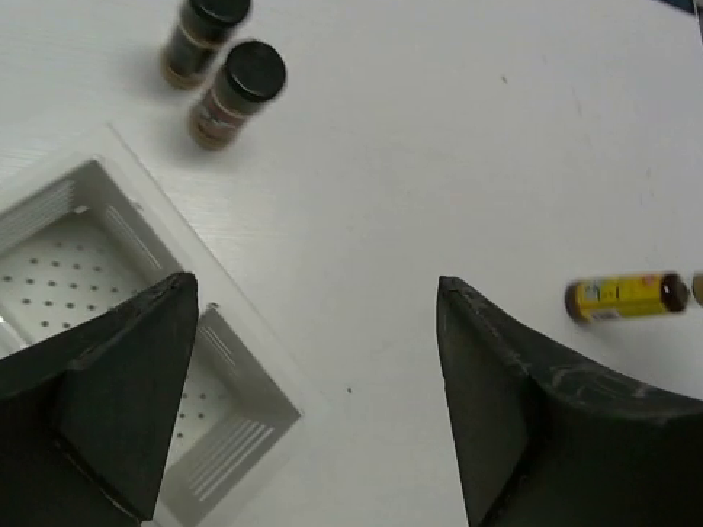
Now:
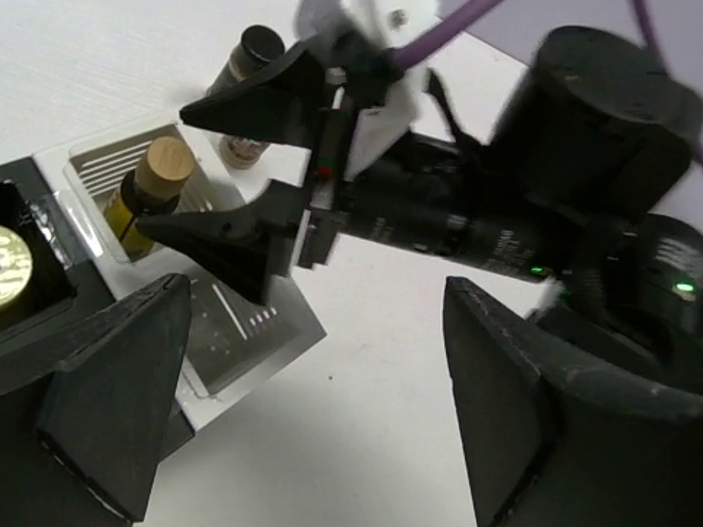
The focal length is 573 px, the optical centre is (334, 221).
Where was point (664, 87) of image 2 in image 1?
moved
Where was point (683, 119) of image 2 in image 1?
moved
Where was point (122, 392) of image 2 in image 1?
on the gripper
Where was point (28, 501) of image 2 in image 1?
on the gripper
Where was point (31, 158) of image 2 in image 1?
out of view
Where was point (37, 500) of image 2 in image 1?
on the gripper
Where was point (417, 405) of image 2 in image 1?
hidden
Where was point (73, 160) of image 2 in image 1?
out of view
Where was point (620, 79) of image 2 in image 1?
out of view
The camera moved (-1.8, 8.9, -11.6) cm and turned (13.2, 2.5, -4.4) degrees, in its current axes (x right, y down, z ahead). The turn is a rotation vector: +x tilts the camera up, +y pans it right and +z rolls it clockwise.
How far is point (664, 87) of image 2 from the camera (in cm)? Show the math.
In image 1: it moved, so can't triangulate
Depth ~ 20.8 cm
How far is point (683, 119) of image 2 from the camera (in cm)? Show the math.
In image 1: it moved, so can't triangulate
Depth ~ 20.0 cm
